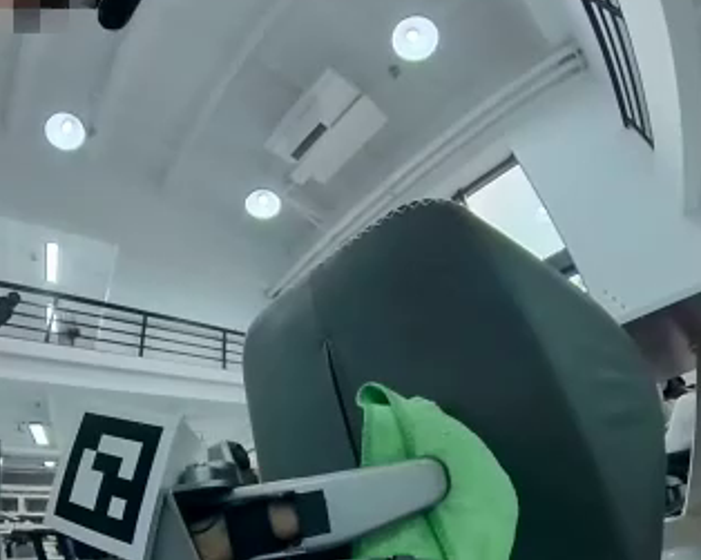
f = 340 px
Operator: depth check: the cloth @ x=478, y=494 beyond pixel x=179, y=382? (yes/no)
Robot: No
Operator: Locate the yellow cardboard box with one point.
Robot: Not in this picture
